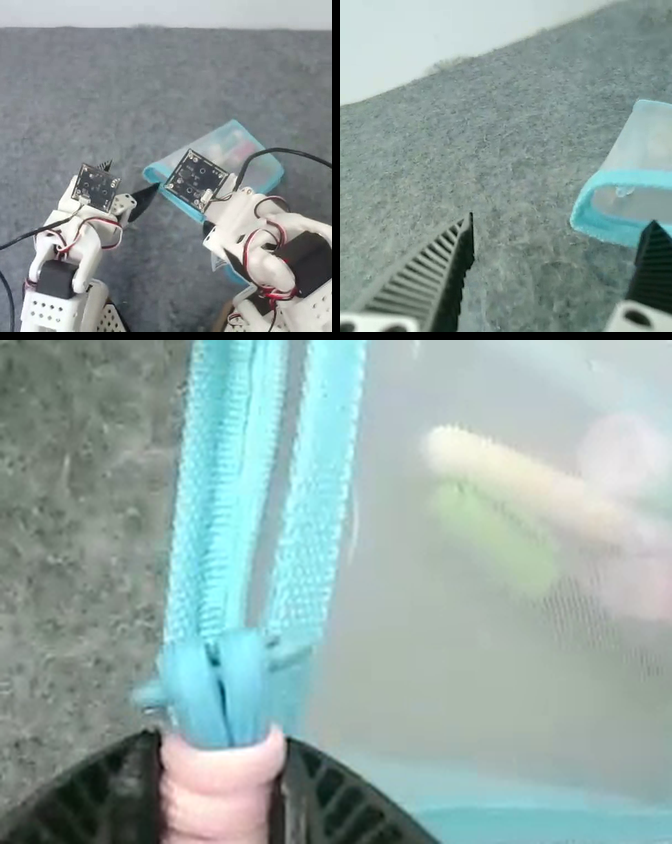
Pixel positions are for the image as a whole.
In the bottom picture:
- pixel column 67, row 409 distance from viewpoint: 0.26 m
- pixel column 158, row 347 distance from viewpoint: 0.27 m
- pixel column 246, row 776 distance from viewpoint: 0.13 m
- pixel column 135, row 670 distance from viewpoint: 0.27 m
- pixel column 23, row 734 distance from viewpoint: 0.26 m
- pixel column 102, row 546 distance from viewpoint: 0.26 m
